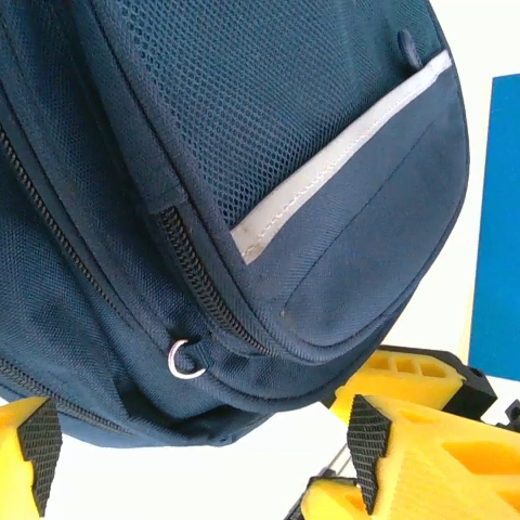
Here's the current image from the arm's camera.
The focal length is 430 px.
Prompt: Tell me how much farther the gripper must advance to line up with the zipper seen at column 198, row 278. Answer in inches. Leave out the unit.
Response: 1.0

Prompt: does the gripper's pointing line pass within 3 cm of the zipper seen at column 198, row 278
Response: yes

